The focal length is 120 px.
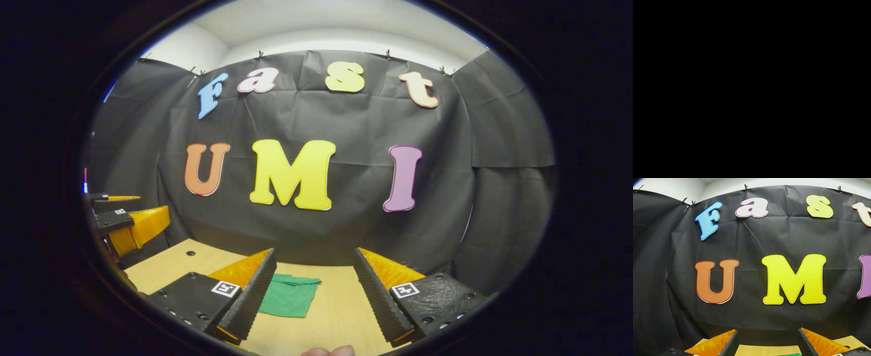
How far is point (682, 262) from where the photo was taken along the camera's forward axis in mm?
675

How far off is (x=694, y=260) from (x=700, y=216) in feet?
1.129

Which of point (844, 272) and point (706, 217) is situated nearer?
point (844, 272)

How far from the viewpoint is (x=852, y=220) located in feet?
1.550

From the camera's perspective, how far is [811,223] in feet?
1.784

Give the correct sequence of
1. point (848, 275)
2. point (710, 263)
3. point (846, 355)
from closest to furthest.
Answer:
point (846, 355) < point (848, 275) < point (710, 263)

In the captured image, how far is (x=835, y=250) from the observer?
510 mm

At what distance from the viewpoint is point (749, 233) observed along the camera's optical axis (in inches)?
23.97

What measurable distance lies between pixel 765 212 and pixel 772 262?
1.050 feet

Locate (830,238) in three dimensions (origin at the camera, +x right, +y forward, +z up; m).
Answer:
(0.407, 0.523, 0.192)

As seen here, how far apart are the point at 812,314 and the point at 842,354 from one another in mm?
545

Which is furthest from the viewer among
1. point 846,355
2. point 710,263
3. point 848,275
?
point 710,263

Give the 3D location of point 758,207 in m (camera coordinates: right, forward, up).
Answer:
(0.021, 0.604, 0.388)

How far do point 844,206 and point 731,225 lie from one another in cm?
71.0

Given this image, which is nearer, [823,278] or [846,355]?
[846,355]

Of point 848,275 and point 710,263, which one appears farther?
point 710,263

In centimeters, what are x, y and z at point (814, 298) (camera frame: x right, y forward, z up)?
(30.4, 50.4, -17.1)

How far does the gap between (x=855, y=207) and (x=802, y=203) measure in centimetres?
36.4

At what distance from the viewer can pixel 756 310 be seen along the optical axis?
557mm

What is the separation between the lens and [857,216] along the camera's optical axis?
44.9cm

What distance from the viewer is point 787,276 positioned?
0.541 metres

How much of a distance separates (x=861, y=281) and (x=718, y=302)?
2.629ft

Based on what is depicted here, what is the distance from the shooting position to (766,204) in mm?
599
